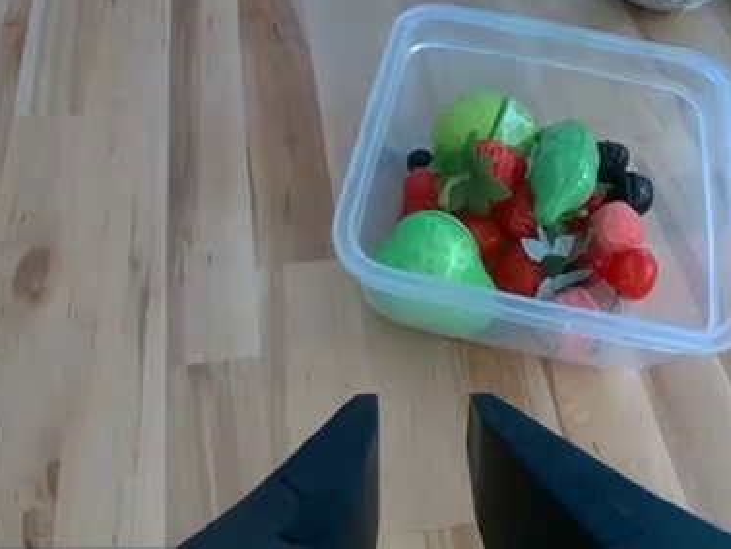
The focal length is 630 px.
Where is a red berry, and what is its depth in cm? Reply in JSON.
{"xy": [629, 272], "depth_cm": 30.5}
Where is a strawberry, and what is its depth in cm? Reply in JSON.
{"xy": [423, 177], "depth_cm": 32.0}
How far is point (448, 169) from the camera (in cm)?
31.2
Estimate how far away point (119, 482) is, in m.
0.259
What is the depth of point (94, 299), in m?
0.297
